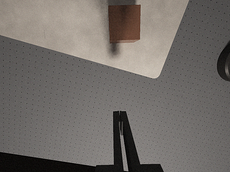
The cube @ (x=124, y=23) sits 17cm from the camera.
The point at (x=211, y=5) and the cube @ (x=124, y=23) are 18cm apart.
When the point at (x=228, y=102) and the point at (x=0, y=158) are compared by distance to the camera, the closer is the point at (x=228, y=102).
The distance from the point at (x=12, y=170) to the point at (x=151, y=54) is 58cm.
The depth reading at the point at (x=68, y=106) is 25cm.
